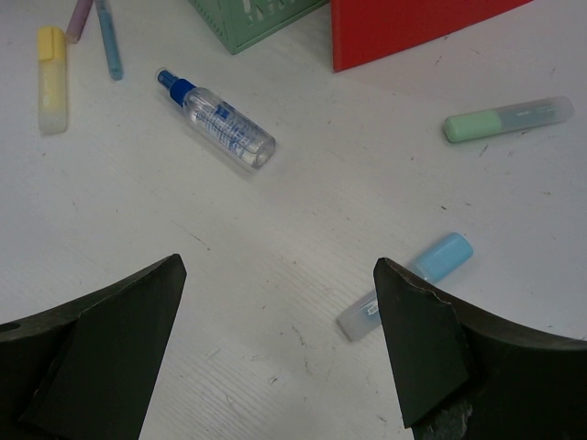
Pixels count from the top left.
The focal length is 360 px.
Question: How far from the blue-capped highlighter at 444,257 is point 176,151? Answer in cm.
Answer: About 24.7 centimeters.

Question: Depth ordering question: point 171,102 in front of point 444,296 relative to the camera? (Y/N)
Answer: N.

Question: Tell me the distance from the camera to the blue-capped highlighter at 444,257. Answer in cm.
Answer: About 27.6 centimeters.

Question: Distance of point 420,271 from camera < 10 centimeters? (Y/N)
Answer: N.

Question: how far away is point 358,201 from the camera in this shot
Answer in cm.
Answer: About 30.8 centimeters.

